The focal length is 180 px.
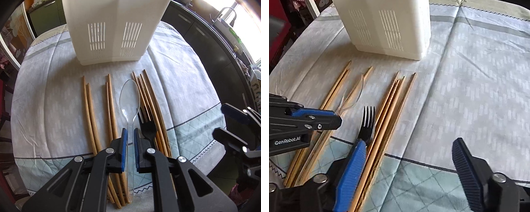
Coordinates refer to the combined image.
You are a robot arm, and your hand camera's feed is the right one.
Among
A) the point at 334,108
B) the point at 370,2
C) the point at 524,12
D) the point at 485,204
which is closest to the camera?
the point at 485,204

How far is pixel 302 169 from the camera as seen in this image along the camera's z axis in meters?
0.221

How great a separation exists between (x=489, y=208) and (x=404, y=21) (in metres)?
0.225

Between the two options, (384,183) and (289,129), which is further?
(384,183)

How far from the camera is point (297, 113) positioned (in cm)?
17.8

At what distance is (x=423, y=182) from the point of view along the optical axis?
0.192m

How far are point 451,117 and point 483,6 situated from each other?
0.993 feet

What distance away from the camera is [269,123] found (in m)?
0.112

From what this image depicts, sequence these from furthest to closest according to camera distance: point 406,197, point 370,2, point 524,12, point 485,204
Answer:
point 524,12, point 370,2, point 406,197, point 485,204

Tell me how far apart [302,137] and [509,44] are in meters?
0.345

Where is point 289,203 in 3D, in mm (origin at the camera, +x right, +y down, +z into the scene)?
(-54, 47, 66)

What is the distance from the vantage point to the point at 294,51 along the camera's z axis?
381 mm

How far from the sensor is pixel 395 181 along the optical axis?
0.654 feet

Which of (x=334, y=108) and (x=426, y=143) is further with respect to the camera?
(x=334, y=108)

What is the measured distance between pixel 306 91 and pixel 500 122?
320 millimetres

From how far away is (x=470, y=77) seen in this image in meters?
0.252

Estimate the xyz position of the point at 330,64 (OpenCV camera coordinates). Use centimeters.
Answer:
(-13.2, -7.7, 32.3)

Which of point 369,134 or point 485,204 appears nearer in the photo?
point 485,204

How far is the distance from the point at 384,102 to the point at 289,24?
4.359 ft

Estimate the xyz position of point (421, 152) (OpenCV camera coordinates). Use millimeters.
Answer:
(26, 56, 211)

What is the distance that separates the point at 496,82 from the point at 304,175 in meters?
0.308

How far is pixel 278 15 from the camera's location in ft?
3.051

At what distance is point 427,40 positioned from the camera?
0.275 m
